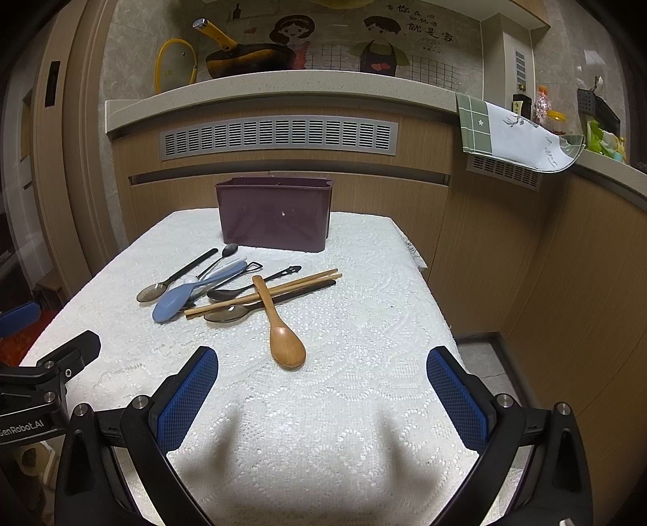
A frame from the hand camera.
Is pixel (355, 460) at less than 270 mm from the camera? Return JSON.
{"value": true}
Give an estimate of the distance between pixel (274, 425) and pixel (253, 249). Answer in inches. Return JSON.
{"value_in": 11.7}
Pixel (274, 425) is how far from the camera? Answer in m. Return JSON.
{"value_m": 0.160}
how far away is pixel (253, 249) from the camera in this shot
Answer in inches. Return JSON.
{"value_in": 15.7}
